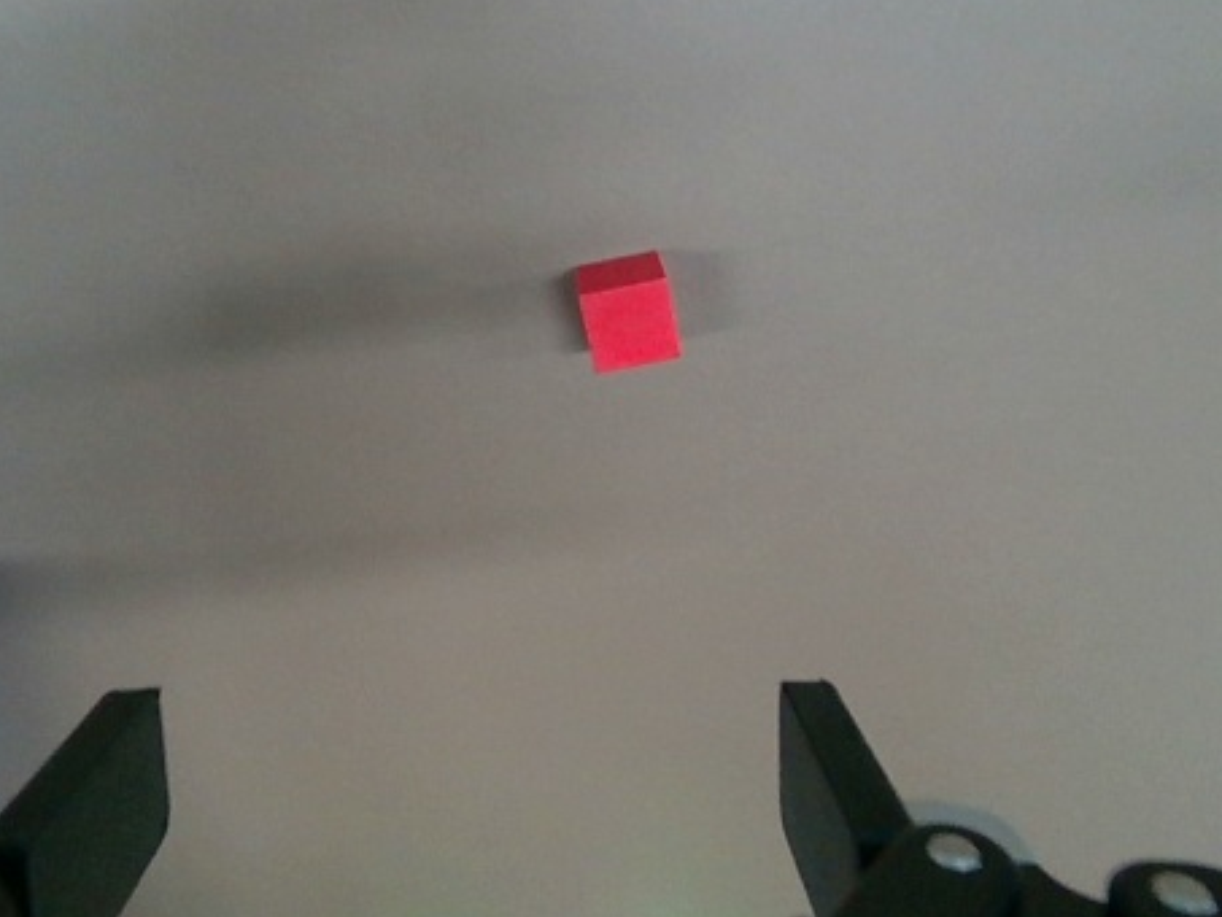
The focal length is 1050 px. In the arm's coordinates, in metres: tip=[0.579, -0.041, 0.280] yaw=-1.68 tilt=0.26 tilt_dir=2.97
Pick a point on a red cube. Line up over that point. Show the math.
Red cube: at (624, 314)
Going straight down, the gripper lands at: (519, 215)
Offset right in the image ≈ 0.042 m
Offset up in the image ≈ -0.033 m
Image right, in the arm's axes = (cos(yaw), sin(yaw)) = (cos(-1.68), sin(-1.68)) = (-0.109, -0.994)
Image up, in the arm's axes = (-sin(yaw), cos(yaw)) = (0.994, -0.109)
Move = offset right × image right + offset up × image up = 0.042 × (-0.109, -0.994) + (-0.033) × (0.994, -0.109) = (-0.037, -0.038) m
New position = tip + move = (0.579, -0.041) + (-0.037, -0.038) = (0.542, -0.079) m
Distance to move = √((-0.037)² + (-0.038)²) = 0.053 m
Lined up already (within 0.02 m)? 0.053 ≥ 0.02, so no
